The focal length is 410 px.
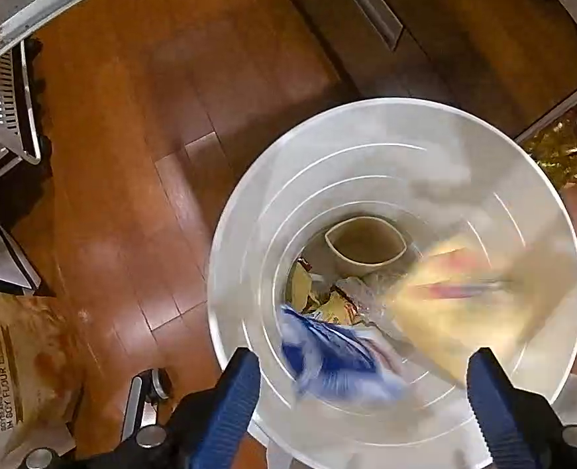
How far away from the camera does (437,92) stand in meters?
0.49

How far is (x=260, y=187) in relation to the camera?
28.0 cm

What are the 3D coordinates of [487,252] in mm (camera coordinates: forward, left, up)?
(358, -190, -15)

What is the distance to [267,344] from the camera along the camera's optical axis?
334mm

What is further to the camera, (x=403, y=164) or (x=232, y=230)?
(x=403, y=164)

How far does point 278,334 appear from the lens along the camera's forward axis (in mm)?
378

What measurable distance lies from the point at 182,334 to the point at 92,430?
0.969 feet

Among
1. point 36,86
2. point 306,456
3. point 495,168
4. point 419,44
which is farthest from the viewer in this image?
point 36,86

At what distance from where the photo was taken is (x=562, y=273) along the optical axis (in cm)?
26.9

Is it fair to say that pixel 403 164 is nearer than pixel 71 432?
Yes

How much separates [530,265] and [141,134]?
0.76 m

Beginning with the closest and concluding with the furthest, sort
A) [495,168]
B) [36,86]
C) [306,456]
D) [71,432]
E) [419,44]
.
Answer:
[306,456], [495,168], [419,44], [71,432], [36,86]

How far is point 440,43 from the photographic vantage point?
429 mm

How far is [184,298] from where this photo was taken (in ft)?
2.44

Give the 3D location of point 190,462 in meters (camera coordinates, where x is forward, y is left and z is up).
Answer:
(0.071, 0.021, -0.045)

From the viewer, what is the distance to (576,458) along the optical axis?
53 mm

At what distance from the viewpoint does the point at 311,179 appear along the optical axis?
1.101ft

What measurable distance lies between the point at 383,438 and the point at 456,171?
23.1 cm

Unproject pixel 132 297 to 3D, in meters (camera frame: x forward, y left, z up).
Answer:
(0.744, 0.307, -0.115)

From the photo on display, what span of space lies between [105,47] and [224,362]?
0.92 m

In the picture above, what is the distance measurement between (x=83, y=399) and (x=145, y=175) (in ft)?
1.53

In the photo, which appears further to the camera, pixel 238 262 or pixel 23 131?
pixel 23 131

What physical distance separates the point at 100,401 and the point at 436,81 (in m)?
0.81
